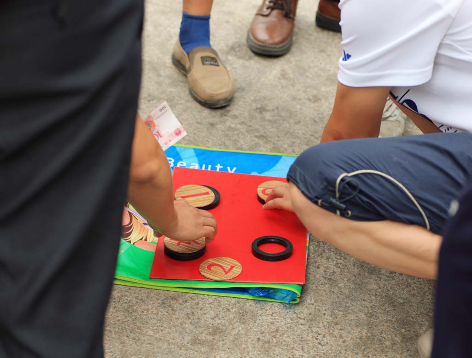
The picture puts the wooden disc near (220, 268) at a depth of 1.58 meters.
Relative to the camera, the tan slip-on shoe near (204, 75) sits at a depth of 2.12 meters.
Looking through the camera, the banknote near (164, 126) is about 1.63 meters away.
The camera depth at point (114, 225) is 1.09 meters.
